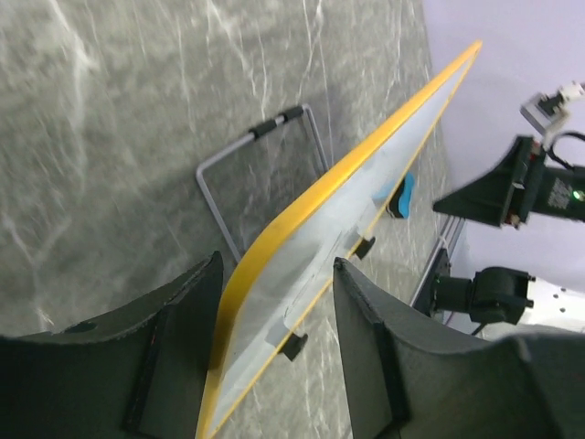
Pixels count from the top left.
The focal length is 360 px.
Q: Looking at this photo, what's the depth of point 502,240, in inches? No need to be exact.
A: ~33in
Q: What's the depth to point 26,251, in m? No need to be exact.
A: ~0.17m
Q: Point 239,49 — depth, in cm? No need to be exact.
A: ~28cm
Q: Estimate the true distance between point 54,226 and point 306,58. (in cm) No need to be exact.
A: ~28cm
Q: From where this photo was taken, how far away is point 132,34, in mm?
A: ~216mm
